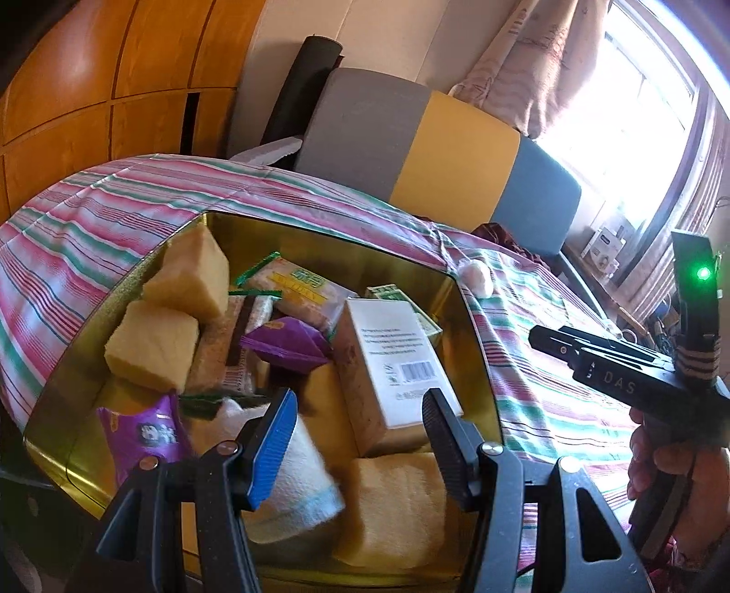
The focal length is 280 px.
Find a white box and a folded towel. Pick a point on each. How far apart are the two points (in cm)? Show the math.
White box: pixel (393, 361), depth ~ 16.3 cm
Folded towel: pixel (297, 479), depth ~ 11.1 cm
Offset across the image ~ 6.9 cm
Depth offset = 16.3 - 11.1 = 5.2 cm
Total distance = sqrt(offset across the image**2 + depth offset**2) = sqrt(6.9**2 + 5.2**2) = 8.6 cm
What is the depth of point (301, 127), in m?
0.878
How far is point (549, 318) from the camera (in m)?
0.428
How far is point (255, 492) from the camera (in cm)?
6.4
